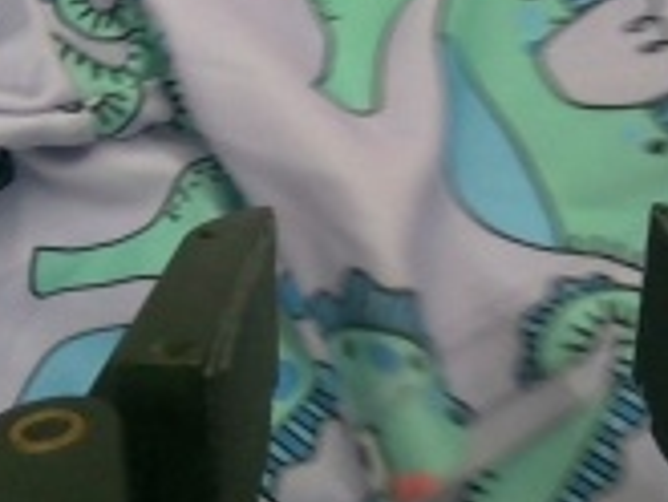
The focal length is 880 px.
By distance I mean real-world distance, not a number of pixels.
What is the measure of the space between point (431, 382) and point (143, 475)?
61 millimetres

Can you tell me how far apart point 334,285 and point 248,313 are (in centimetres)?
4.5

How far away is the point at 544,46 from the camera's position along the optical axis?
5.72 inches

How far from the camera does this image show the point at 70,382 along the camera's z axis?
0.131 metres

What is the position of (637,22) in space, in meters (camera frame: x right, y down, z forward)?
(0.050, -0.038, 0.143)

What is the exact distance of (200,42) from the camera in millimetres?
132

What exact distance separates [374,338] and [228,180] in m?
0.035

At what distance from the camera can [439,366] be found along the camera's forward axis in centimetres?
12.7

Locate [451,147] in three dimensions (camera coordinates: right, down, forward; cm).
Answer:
(1.9, -1.7, 14.0)

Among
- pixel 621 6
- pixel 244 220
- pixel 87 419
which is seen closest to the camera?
pixel 87 419

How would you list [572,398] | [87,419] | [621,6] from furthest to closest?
[621,6], [572,398], [87,419]

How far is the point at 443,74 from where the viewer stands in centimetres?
14.5

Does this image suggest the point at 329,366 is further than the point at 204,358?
Yes

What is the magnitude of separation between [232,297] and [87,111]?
68 millimetres

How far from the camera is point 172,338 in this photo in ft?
0.245

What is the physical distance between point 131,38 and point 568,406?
0.088m

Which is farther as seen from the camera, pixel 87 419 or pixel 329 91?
pixel 329 91

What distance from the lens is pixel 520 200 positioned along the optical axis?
0.447ft

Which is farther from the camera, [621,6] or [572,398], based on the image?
[621,6]

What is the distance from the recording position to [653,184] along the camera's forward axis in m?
0.134

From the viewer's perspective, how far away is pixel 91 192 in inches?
5.58

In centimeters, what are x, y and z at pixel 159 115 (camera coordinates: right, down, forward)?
(-2.8, -2.2, 14.2)
